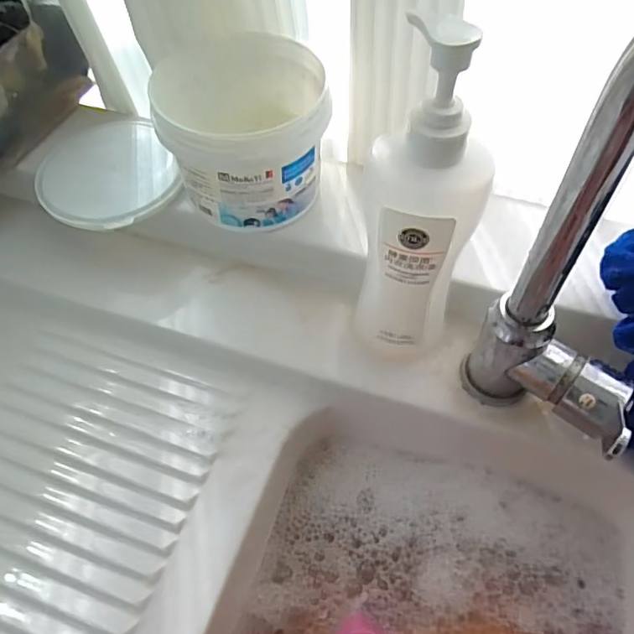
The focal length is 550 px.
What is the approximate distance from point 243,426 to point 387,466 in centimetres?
11.2

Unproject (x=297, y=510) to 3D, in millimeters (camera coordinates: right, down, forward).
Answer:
(-15, 144, 409)

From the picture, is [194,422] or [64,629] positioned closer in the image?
[64,629]

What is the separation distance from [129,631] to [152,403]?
14.7cm

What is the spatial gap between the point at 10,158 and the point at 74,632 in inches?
14.47

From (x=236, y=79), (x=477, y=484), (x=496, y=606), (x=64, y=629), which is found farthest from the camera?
(x=236, y=79)

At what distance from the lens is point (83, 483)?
0.368 m

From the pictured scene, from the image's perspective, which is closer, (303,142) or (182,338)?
(303,142)

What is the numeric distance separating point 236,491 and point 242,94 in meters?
0.305

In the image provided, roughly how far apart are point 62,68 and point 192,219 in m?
0.197

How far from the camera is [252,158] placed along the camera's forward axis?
0.366m

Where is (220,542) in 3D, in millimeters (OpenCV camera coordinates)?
(-62, 144, 353)

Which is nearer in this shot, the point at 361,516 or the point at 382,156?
the point at 382,156

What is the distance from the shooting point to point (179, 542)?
35.2 centimetres

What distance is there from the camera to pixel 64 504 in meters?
0.359

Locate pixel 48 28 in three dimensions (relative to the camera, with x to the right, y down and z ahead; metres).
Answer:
(-0.233, -0.250, 0.477)

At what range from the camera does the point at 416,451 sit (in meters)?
0.428

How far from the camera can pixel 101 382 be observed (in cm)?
41.2

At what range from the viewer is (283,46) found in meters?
0.416

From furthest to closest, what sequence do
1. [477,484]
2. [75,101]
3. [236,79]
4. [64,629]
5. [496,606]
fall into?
[75,101]
[236,79]
[477,484]
[496,606]
[64,629]

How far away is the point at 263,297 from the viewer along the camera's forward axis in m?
0.443

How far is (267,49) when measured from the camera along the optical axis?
1.379 feet

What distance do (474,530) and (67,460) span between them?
280 millimetres
